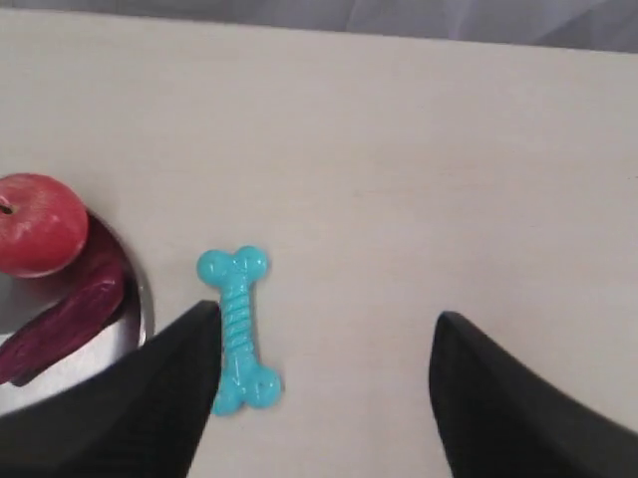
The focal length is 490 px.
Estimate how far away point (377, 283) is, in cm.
45.5
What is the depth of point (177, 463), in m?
0.09
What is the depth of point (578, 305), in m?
0.47
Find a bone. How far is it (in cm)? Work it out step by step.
Pixel: (237, 327)
Edges: (231, 253), (247, 405)
Span in pixels = sqrt((247 - 231)**2 + (405 - 253)**2) = 153 px
Real span ~ 12.5 cm
Depth = focal length * real span / span in pixels = 490 * 12.5 / 153 = 40.0 cm
